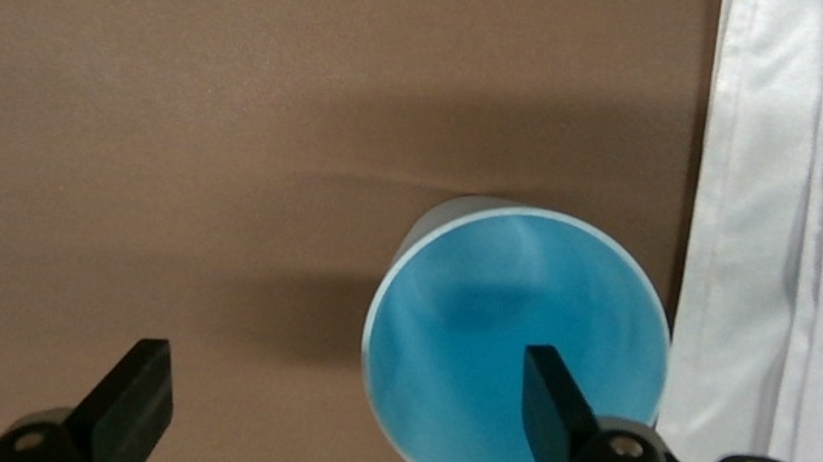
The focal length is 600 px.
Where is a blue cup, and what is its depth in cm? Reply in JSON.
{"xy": [490, 278], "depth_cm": 22.9}
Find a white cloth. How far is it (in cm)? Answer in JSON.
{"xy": [772, 377], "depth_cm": 22.9}
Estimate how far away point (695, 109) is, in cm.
22.5
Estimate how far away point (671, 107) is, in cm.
22.5
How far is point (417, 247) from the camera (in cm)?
16.2
